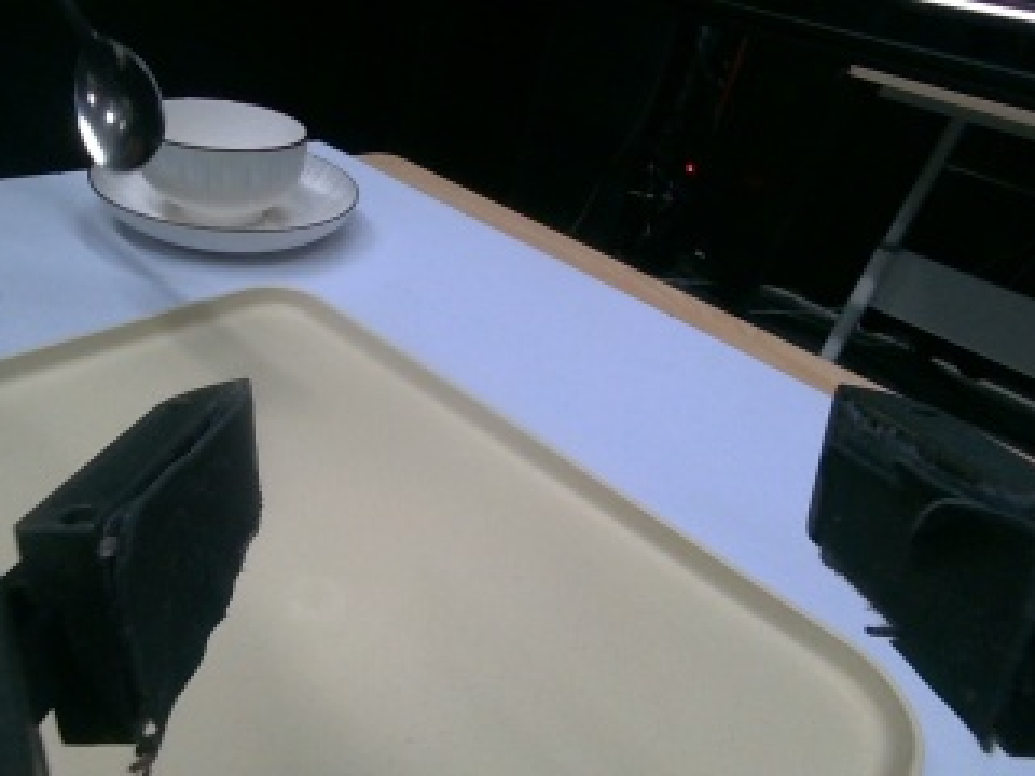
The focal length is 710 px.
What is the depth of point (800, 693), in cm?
26.2
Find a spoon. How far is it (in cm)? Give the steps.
Pixel: (111, 98)
Edges: (74, 88), (154, 77)
Size in the image = sqrt((154 - 74)**2 + (88 - 77)**2) = 81 px
True size ~ 3.3 cm
Distance = focal length * true size / size in the image = 710 * 3.3 / 81 = 28.9 cm
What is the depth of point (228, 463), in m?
0.084
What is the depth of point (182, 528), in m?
0.074
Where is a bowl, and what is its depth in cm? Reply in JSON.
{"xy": [231, 153], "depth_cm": 42.6}
